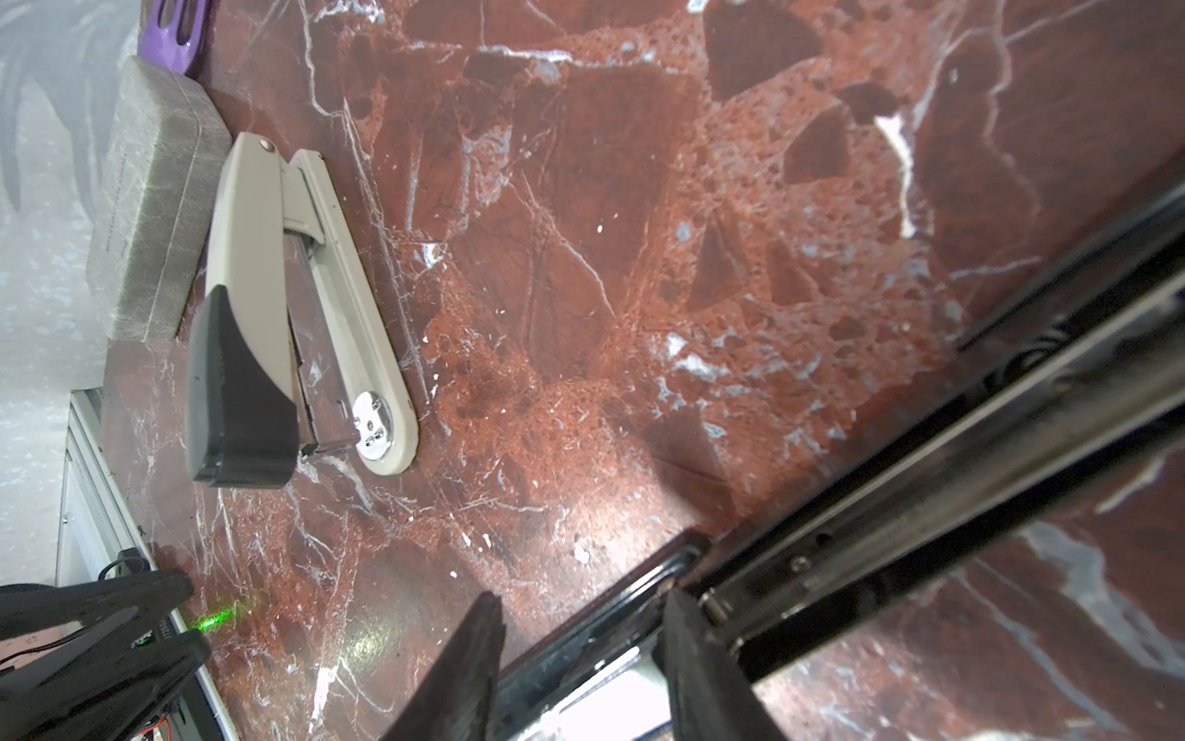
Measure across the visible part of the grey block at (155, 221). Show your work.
Real size ≈ 16.6 cm
Endpoints: (135, 339), (181, 76)
Size in pixels = sqrt((181 - 135)^2 + (339 - 76)^2) = 267 px
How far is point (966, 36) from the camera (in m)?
0.09
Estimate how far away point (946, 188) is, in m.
0.09
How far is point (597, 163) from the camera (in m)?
0.13
